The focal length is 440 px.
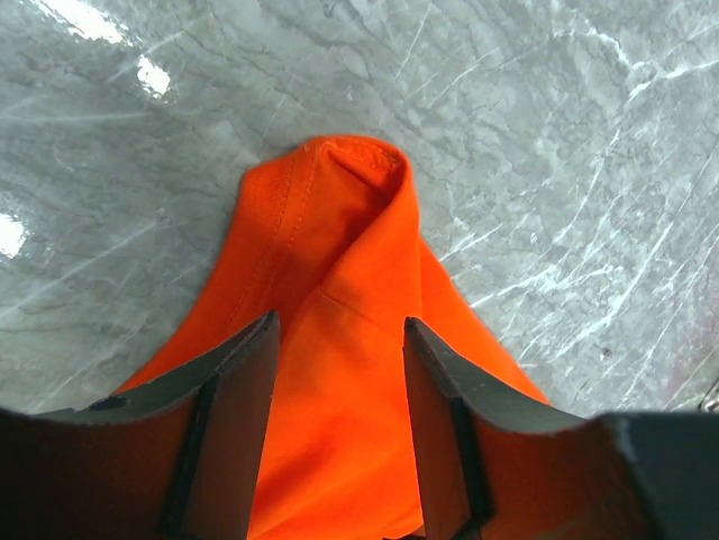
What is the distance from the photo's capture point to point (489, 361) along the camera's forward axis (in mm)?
278

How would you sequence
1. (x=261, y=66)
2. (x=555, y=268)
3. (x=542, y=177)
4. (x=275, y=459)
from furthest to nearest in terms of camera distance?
1. (x=555, y=268)
2. (x=542, y=177)
3. (x=275, y=459)
4. (x=261, y=66)

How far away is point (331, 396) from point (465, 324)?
9.1 cm

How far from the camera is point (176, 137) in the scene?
0.16 metres

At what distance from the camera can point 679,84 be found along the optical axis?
30.5 centimetres

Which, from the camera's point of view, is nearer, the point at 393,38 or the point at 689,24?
the point at 393,38

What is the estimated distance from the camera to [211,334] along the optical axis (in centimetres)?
19.2

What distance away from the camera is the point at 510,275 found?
11.33 inches

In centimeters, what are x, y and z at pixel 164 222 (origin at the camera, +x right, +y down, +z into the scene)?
(-7.6, -2.0, 17.2)

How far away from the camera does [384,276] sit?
0.650ft

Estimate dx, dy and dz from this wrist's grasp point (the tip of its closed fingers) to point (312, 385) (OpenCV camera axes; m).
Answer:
(-0.015, 0.036, 0.059)

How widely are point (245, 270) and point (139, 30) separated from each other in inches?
3.73

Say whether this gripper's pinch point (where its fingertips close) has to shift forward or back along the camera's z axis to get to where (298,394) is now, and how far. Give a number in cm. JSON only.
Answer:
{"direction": "forward", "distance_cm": 5.9}

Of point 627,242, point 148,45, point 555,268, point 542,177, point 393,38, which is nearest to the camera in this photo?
point 148,45

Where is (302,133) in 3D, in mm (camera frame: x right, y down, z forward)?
(-23, -59, 187)

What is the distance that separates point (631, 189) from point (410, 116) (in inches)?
8.28

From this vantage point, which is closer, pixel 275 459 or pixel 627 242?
pixel 275 459

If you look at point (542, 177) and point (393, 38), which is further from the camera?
point (542, 177)

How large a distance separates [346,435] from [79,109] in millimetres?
185

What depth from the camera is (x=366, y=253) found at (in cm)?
19.1

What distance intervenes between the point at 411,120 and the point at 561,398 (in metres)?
0.29

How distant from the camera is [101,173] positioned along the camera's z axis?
0.16 meters

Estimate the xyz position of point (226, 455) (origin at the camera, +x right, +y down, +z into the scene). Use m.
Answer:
(-0.028, 0.039, 0.093)

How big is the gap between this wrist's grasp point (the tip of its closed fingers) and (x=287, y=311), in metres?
0.06

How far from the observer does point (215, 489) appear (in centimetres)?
8.6

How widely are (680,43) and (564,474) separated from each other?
1.176ft

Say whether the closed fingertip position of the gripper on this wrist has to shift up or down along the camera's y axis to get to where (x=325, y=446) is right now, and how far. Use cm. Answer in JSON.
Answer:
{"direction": "down", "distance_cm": 7.1}
